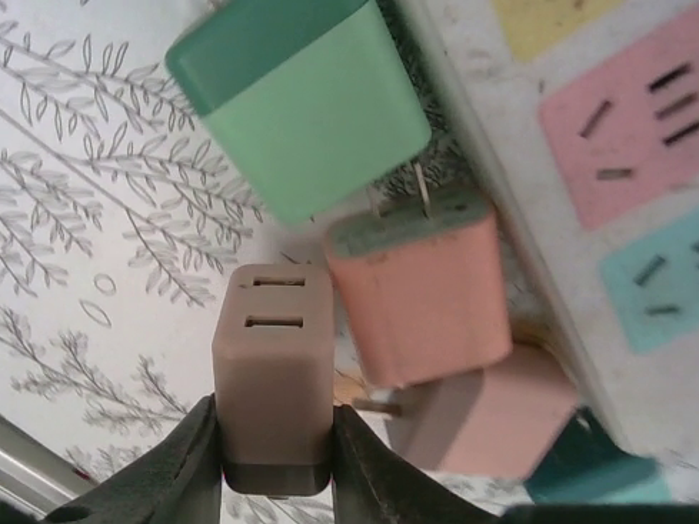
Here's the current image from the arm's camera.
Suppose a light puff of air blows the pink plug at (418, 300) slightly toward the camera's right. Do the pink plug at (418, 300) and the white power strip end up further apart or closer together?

Closer together.

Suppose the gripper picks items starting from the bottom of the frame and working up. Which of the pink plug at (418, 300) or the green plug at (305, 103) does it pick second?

The green plug.

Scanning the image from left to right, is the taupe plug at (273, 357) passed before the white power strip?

Yes.

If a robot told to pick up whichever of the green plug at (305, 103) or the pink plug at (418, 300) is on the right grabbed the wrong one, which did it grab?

The green plug.

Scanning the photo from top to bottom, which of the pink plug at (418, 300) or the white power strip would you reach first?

The white power strip.

